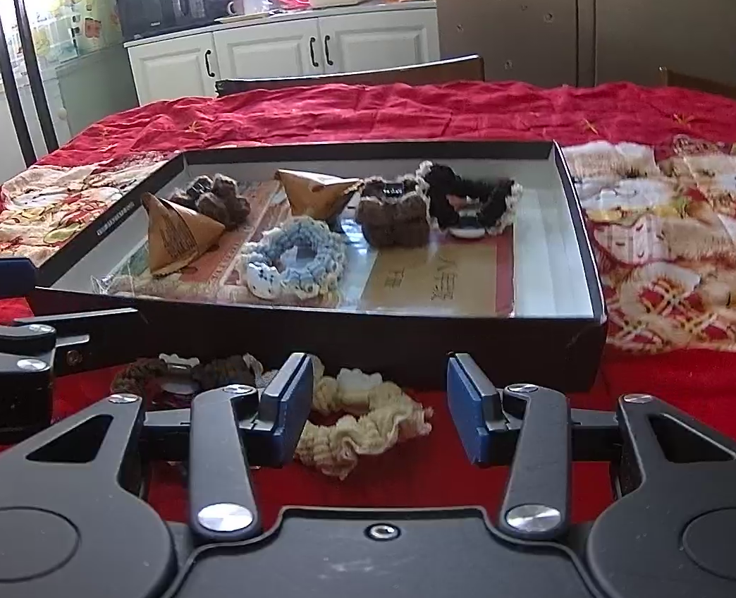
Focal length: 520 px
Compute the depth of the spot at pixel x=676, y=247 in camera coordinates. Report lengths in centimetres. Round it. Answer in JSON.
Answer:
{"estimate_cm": 29}
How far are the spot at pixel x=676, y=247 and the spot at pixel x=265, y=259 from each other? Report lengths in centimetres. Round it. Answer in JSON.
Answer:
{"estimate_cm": 26}
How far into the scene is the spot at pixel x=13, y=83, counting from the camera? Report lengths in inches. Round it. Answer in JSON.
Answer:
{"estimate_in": 59}
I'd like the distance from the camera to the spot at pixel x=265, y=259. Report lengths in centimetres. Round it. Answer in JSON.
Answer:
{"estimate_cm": 31}
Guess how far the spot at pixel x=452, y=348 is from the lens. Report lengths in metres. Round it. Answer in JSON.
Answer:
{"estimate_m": 0.22}
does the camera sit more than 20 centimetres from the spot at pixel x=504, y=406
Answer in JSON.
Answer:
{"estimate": false}
